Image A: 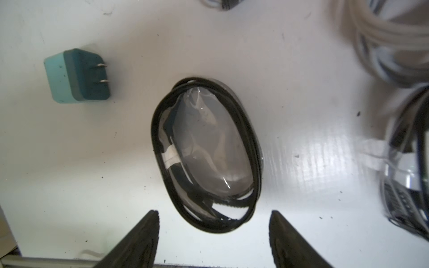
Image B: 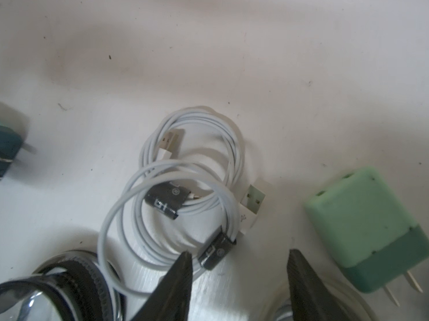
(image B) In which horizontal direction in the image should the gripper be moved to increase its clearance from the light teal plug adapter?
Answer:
left
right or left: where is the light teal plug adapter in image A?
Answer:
left
